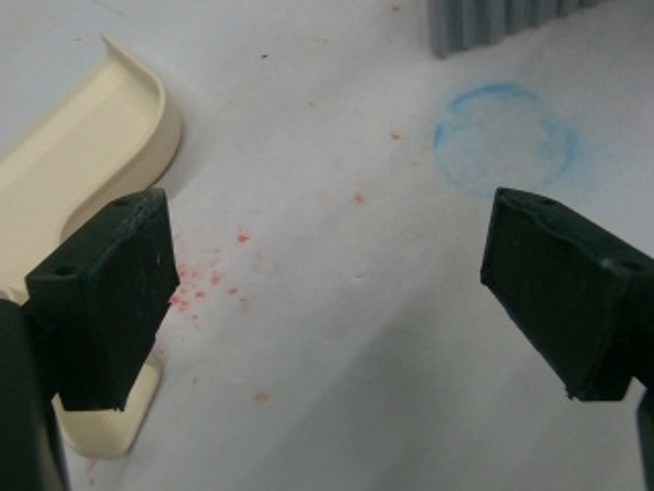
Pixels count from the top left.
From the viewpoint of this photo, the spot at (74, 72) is 25 centimeters away.
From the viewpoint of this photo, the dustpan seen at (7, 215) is 21 centimeters away.
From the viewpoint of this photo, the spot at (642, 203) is 14 centimeters away.
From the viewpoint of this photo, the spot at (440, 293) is 14 centimeters away.
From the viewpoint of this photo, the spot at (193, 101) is 21 centimeters away.
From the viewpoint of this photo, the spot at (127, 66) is 21 centimeters away.
